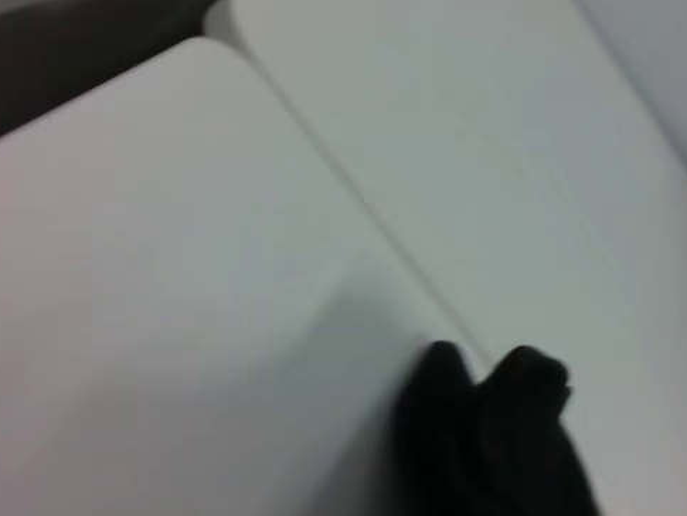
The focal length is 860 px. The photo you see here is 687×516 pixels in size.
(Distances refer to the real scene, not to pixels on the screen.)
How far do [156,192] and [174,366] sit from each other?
0.185 feet

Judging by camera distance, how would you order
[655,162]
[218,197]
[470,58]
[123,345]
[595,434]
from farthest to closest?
[655,162] → [470,58] → [595,434] → [218,197] → [123,345]

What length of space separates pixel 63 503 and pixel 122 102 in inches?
5.00

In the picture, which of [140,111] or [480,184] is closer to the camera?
[140,111]

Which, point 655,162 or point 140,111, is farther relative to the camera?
point 655,162

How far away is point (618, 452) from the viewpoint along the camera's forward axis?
0.42 m

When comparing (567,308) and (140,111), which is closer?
(140,111)

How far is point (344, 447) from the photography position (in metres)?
0.27

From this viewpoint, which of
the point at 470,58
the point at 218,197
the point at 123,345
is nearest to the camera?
the point at 123,345

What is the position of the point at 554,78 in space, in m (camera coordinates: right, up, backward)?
(0.158, 0.134, -0.650)

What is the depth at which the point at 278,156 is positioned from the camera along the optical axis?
0.32m

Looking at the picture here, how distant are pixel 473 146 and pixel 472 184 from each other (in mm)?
35

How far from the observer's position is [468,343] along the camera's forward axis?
1.168 ft

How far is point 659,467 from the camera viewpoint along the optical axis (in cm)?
45.0

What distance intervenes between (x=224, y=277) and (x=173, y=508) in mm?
76

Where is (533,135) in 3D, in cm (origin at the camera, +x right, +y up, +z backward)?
(12.1, 7.8, -55.0)

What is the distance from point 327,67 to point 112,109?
14.1 cm

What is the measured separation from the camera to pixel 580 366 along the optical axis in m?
0.43

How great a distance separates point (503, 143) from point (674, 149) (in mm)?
440

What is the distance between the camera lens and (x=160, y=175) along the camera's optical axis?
26.2 centimetres

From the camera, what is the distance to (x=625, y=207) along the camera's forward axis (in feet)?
2.07

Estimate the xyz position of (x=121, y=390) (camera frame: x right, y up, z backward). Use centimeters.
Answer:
(-5.5, -3.3, -21.3)

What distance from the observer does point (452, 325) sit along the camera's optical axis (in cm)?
35.5
